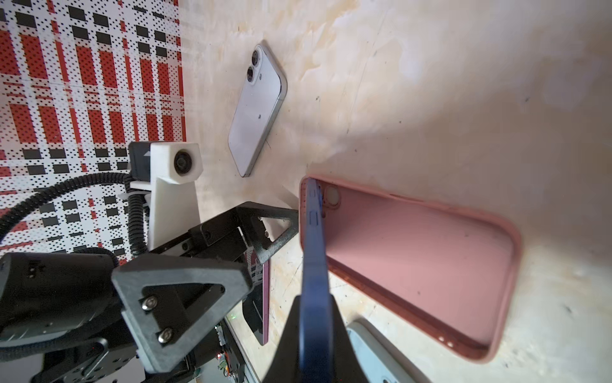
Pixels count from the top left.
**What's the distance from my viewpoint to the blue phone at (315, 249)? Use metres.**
0.080

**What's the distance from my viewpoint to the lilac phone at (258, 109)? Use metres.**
0.243

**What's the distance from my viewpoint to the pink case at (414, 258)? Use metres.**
0.134

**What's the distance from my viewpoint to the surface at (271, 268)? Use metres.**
0.281

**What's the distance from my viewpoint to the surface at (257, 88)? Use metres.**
0.241

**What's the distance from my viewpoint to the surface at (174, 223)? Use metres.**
0.185

